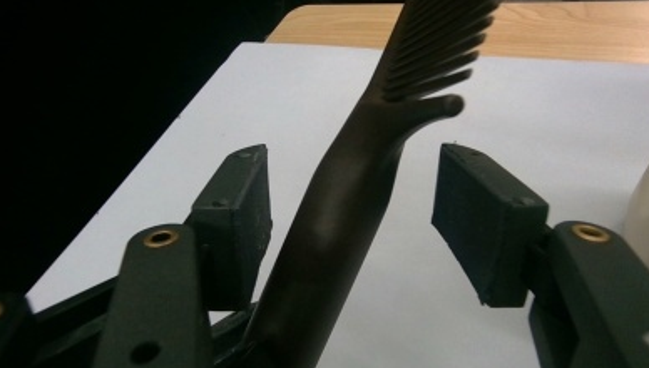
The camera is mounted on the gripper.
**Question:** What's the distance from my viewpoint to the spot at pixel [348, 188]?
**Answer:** 84 mm

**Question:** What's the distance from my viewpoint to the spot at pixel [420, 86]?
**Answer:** 90 mm

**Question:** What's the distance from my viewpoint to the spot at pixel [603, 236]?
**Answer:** 72 mm

